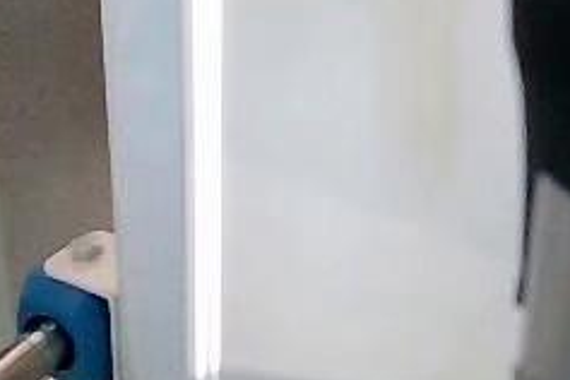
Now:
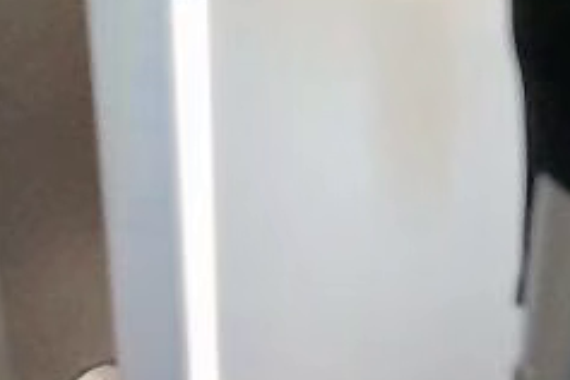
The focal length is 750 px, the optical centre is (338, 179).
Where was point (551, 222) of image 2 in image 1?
on the gripper
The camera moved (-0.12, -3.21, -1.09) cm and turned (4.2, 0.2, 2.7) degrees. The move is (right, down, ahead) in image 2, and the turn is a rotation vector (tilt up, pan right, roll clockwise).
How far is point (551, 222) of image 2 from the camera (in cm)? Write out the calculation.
Match in image 1: it moves with the camera, so can't triangulate
Estimated depth ≈ 7.4 cm
